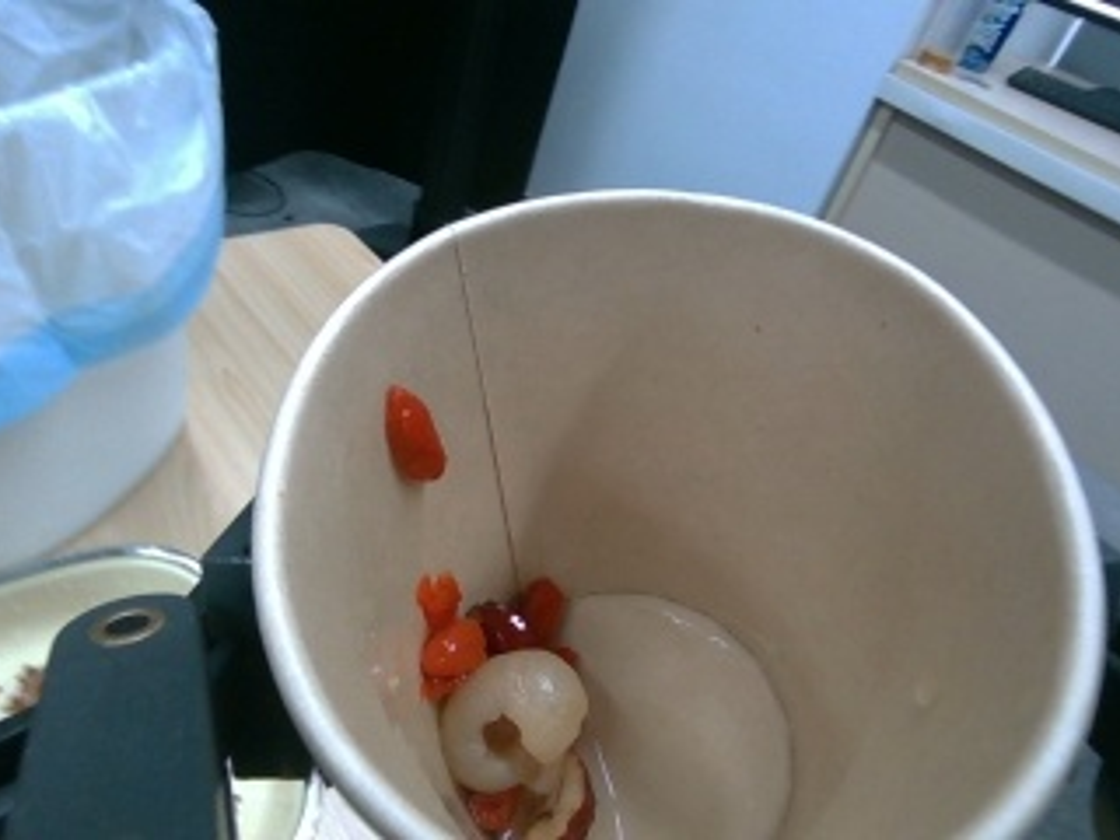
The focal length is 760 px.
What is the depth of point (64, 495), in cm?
38.4
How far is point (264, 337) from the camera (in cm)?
57.3
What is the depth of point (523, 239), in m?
0.098
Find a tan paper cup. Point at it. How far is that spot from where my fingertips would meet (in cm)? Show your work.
Where the fingertips would meet: at (618, 464), depth ≈ 11.2 cm
Tan paper cup: at (757, 449), depth ≈ 12.5 cm
Ahead = object depth - fingertip depth = 12.5 - 11.2 = 1.3 cm
Right of the fingertips ≈ 2.4 cm
Down from the fingertips ≈ -0.2 cm
Total distance = sqrt(ahead^2 + right^2 + down^2) = sqrt(1.3^2 + 2.4^2 + (-0.2)^2) = 2.7 cm
